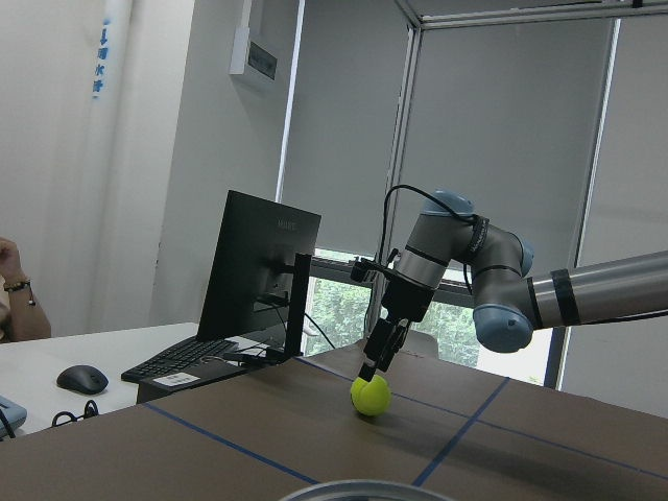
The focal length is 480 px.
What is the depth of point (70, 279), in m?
2.196
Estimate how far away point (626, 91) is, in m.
2.117
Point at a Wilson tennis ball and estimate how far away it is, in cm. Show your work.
Location: (372, 396)
Endpoints: (352, 398), (390, 393)
Span in pixels = sqrt((390 - 352)**2 + (398 - 393)**2) = 38 px
Physical span ~ 6.4 cm
Distance from the camera = focal length * physical span / span in pixels = 480 * 6.4 / 38 = 80.8 cm
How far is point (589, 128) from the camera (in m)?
2.194
